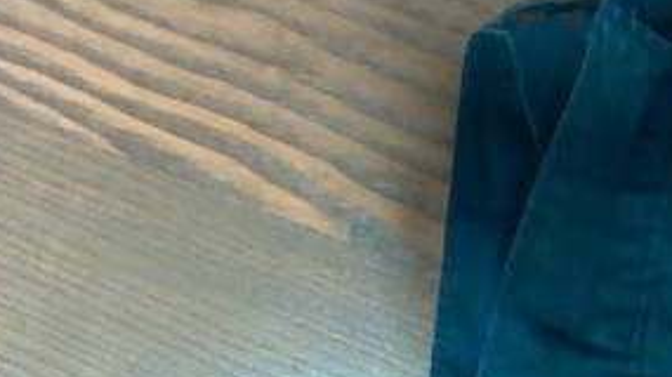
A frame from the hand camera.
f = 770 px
(1) In this picture, how far from the camera is point column 326, row 194?
1: 10.7 cm
2: 23.1 cm
Solution: 2
(2) distance from camera to point column 602, row 133?
1: 86.8 cm
2: 42.7 cm
3: 176.5 cm
4: 21.0 cm
Solution: 4
(3) If I'm looking through this camera, how far away is point column 31, row 133?
1: 25.5 cm
2: 82.2 cm
3: 14.2 cm
4: 45.8 cm
Solution: 1
(4) which one is more distant point column 27, row 283 or point column 519, row 267
1: point column 27, row 283
2: point column 519, row 267
Solution: 1
(5) what depth is point column 390, row 269 at
1: 22.3 cm
2: 38.5 cm
Solution: 1
(6) How far away from the viewer does point column 116, row 109 sit?
1: 25.0 cm
2: 116.5 cm
3: 53.9 cm
Solution: 1
(7) How much is the distance from point column 31, row 133 to point column 326, row 194?
1: 1.0 cm
2: 2.2 cm
3: 9.8 cm
4: 4.6 cm
Solution: 3
(8) Estimate the distance that separates point column 519, row 267 and point column 602, row 133.
1: 2.1 cm
2: 4.4 cm
Solution: 2
